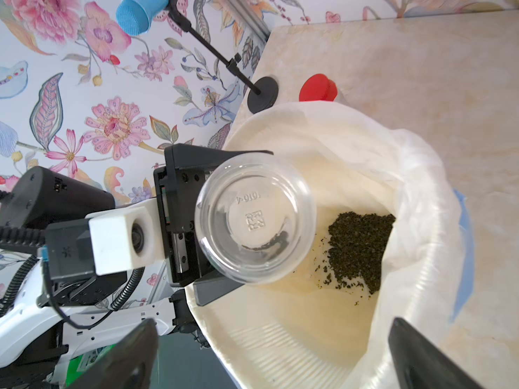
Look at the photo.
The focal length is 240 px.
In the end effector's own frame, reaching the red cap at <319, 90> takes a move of 8.2 cm to the right, 6.6 cm up and 41.5 cm forward.
